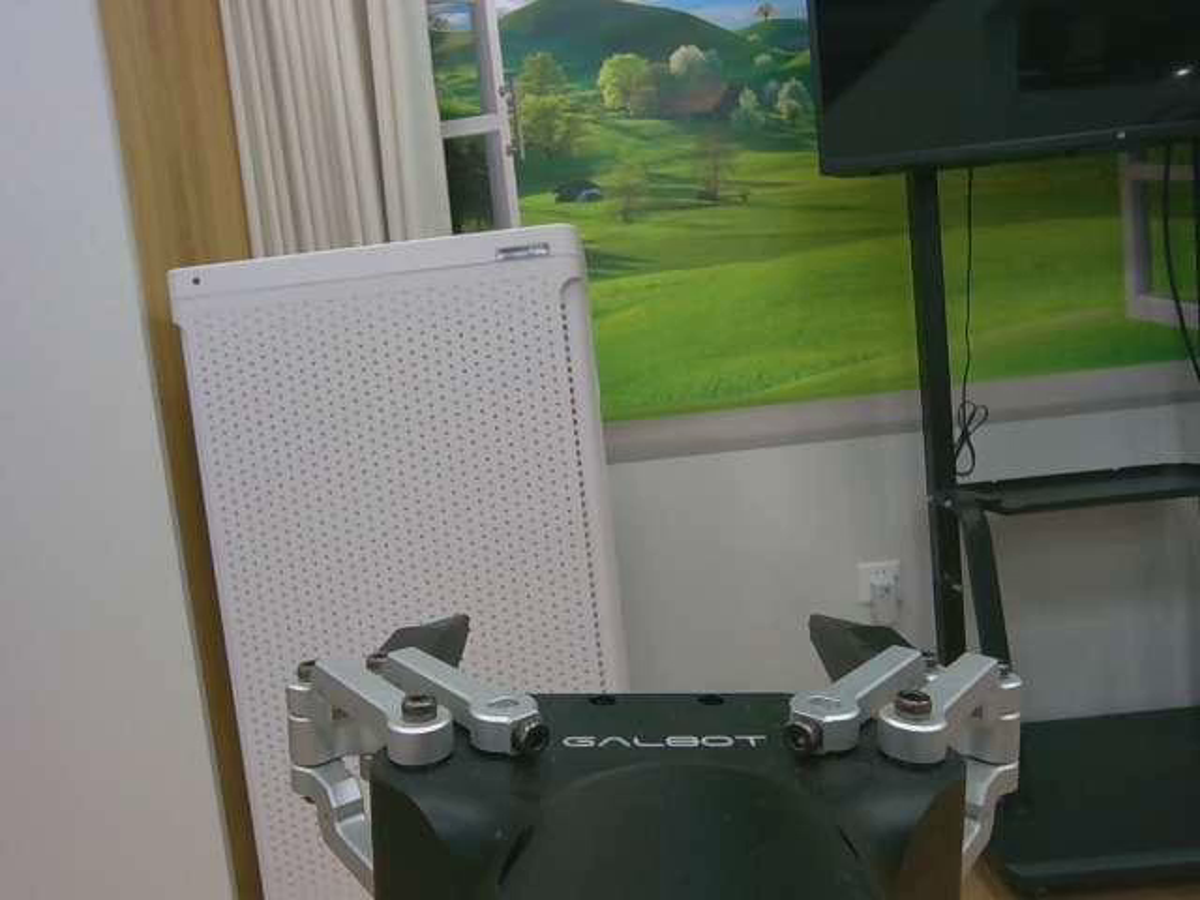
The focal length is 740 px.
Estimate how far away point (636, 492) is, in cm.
150.8
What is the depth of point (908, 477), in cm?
147.8
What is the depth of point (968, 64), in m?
1.155
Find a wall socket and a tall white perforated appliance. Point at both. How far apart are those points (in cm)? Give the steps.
Wall socket: at (876, 576), depth ~ 149.2 cm
Tall white perforated appliance: at (398, 407), depth ~ 98.2 cm
Offset across the image ~ 87.8 cm
Depth offset = 149.2 - 98.2 = 51.0 cm
Total distance = sqrt(offset across the image**2 + depth offset**2) = sqrt(87.8**2 + 51.0**2) = 101.5 cm
